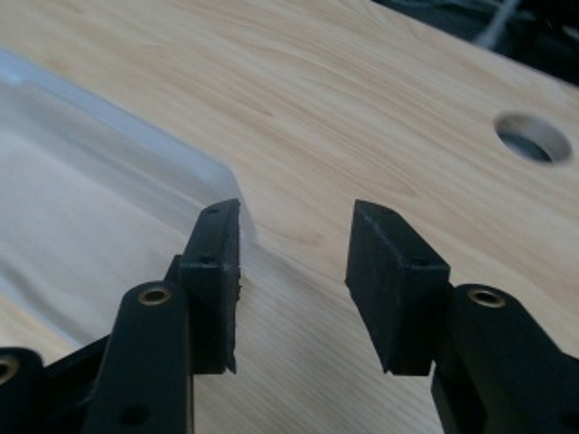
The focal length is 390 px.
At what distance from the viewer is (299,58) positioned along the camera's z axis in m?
0.291

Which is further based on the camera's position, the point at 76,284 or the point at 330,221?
the point at 330,221

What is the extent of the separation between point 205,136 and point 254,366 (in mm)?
134

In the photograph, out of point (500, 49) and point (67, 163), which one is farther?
point (500, 49)

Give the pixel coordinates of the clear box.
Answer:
(44, 201)

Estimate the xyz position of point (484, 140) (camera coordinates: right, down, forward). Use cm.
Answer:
(12.6, -5.0, 26.6)

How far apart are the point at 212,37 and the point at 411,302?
0.275 metres

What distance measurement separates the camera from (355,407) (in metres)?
0.155

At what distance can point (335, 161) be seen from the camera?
233 mm

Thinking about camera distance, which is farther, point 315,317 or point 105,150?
point 105,150

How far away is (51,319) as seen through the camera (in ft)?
0.503

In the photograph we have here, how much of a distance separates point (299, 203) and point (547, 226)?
139 mm

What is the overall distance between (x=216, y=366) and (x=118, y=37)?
27.7cm

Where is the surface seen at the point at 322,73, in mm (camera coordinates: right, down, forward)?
(23, -103, 285)

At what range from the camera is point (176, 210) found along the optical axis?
0.194m

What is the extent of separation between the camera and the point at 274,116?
0.817 feet

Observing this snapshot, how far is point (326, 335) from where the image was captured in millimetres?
170

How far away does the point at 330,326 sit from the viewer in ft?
0.568
